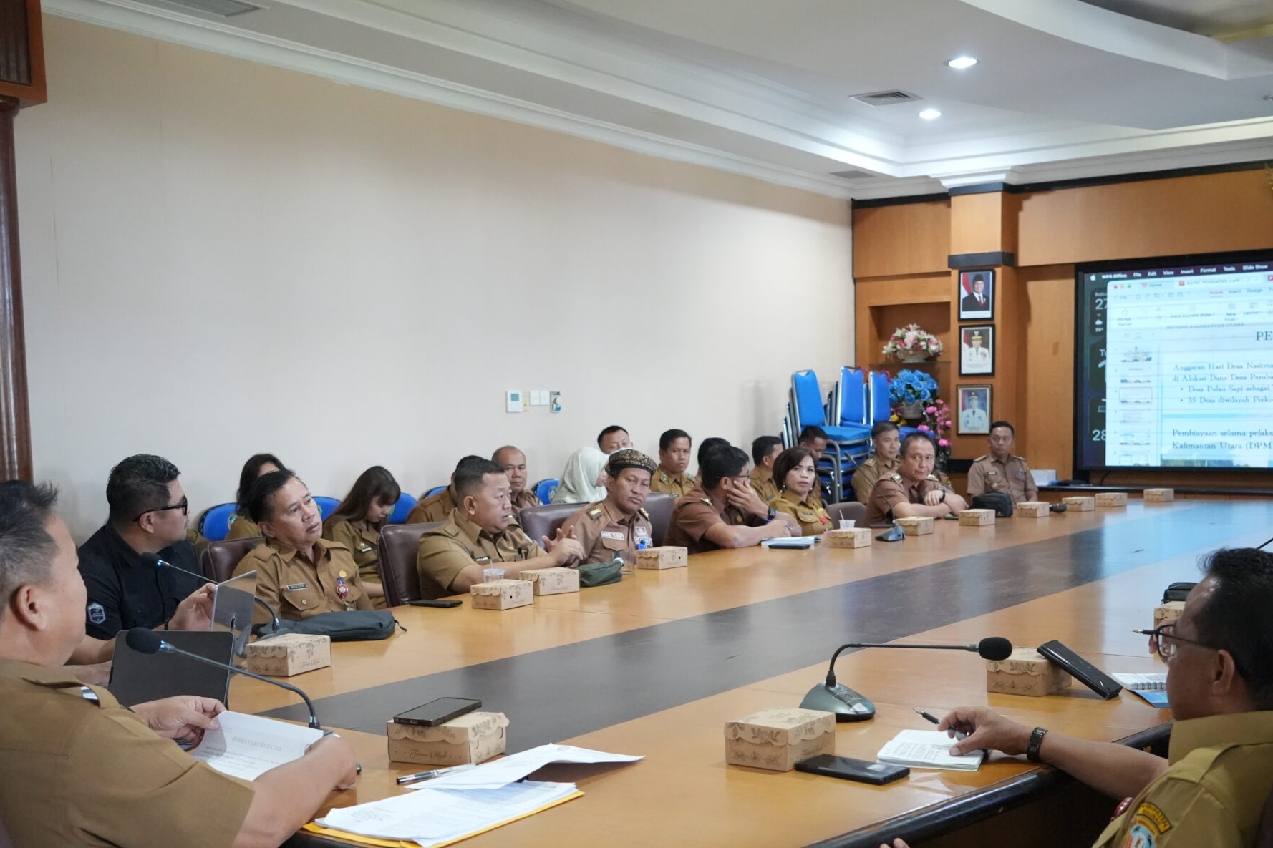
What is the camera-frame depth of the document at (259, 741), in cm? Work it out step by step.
Opposite edges: (191, 755), (327, 731)
Real size parallel to the image plane ≈ 20.9 cm
Size in pixels = √((327 - 191)² + (755 - 731)²) = 138 px
Focal length ≈ 1420 px
Depth = focal length × real size / size in pixels = 1420 × 20.9 / 138 = 215.1 cm
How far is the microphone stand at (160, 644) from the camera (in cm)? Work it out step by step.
Opposite edges: (127, 630), (315, 711)
Real size parallel to the image plane ≈ 34.9 cm
Size in pixels = √((315 - 127)² + (711 - 630)²) = 205 px
Depth = focal length × real size / size in pixels = 1420 × 34.9 / 205 = 241.7 cm
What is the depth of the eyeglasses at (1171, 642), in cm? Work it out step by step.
Opposite edges: (1135, 631), (1208, 645)
Real size parallel to the image plane ≈ 11.0 cm
Size in pixels = √((1208 - 1135)² + (645 - 631)²) = 74 px
Depth = focal length × real size / size in pixels = 1420 × 11.0 / 74 = 211.1 cm
